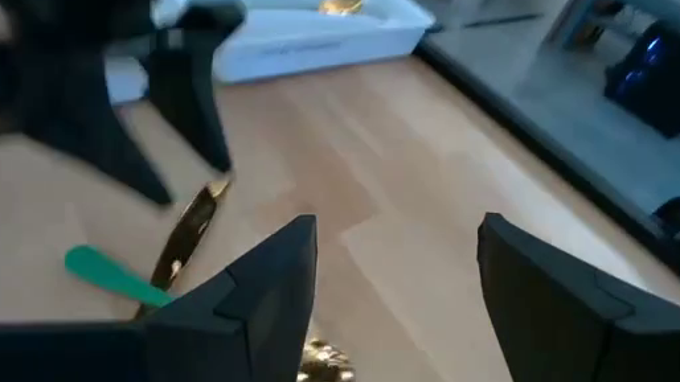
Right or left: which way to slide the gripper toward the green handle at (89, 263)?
left
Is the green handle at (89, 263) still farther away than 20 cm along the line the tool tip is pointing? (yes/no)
no
